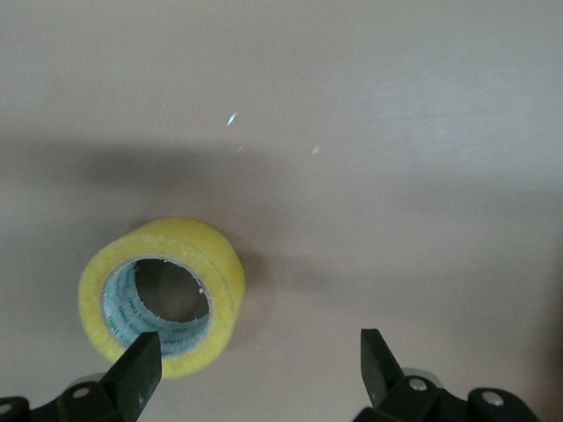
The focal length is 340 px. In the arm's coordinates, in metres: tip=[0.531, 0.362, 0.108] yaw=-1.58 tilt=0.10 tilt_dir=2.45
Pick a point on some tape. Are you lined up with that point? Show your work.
Tape: pixel (114, 314)
Spot straight below the gripper: (277, 262)
Offset right in the picture ≈ -0.119 m
Offset up in the picture ≈ -0.031 m
Picture right, in the arm's axes = (cos(yaw), sin(yaw)) = (cos(-1.58), sin(-1.58)) = (-0.009, -1.000)
Picture up, in the arm's axes = (-sin(yaw), cos(yaw)) = (1.000, -0.009)
Move = offset right · picture right + offset up · picture up = -0.119 · (-0.009, -1.000) + (-0.031) · (1.000, -0.009) = (-0.030, 0.119) m
New position = tip + move = (0.531, 0.362) + (-0.030, 0.119) = (0.501, 0.481) m
Distance to move = √((-0.030)² + 0.119²) = 0.123 m
Lined up (within 0.02 m)? 0.123 ≥ 0.02, so no
